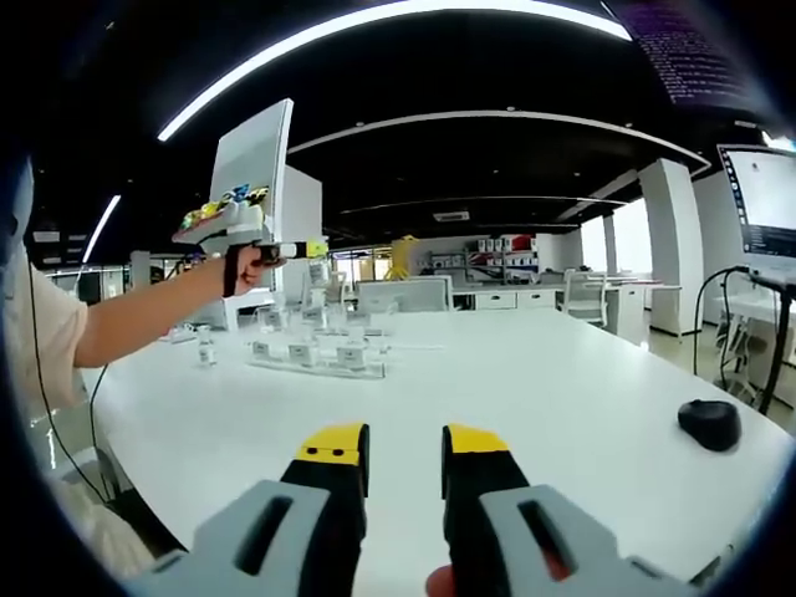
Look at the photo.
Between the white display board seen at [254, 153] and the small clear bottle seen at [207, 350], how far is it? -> 1.34 m
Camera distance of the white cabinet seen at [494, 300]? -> Depth: 2.40 m.
